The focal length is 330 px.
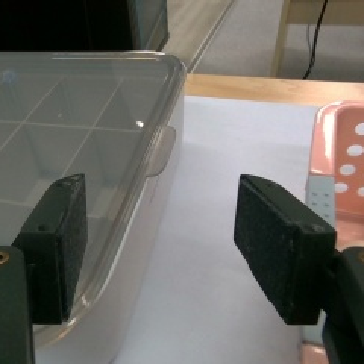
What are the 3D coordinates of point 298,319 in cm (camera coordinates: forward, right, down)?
(8.1, 2.7, 3.2)

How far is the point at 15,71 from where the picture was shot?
0.305 metres

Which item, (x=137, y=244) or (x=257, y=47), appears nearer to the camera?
(x=137, y=244)

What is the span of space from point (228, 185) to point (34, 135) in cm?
15.8

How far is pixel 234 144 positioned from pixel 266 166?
0.120 feet

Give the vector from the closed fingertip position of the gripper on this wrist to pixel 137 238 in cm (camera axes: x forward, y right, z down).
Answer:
(6.1, -1.7, 2.2)

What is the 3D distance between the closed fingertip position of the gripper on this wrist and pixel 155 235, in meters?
0.122

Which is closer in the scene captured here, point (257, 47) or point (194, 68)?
point (194, 68)

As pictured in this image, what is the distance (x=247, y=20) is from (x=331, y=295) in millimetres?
2460

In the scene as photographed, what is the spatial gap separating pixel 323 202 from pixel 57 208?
0.115m

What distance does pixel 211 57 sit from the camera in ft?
6.204

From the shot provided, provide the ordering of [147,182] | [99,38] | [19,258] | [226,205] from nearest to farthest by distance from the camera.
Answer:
[19,258]
[147,182]
[226,205]
[99,38]

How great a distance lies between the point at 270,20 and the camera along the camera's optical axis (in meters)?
2.221

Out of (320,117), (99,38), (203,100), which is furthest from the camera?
(99,38)

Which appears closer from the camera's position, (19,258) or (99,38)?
(19,258)

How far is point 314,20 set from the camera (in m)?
1.321

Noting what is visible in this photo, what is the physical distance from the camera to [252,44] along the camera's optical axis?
6.460 feet

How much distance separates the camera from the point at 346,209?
24.5 cm

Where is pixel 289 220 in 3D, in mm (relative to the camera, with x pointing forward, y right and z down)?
(80, 24, 9)

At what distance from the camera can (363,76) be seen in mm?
1665

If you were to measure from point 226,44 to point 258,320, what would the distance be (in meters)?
2.010

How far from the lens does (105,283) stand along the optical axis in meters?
0.130

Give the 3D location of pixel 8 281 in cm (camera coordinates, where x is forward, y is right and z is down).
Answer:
(5.8, -3.3, 1.9)

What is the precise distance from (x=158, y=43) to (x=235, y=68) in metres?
0.462

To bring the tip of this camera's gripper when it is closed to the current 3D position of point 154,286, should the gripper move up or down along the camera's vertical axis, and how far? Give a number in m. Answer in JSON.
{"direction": "down", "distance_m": 0.058}

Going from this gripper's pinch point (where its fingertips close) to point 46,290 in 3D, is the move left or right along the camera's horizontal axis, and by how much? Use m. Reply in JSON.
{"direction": "left", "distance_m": 0.024}

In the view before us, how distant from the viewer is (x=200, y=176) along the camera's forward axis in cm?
28.1
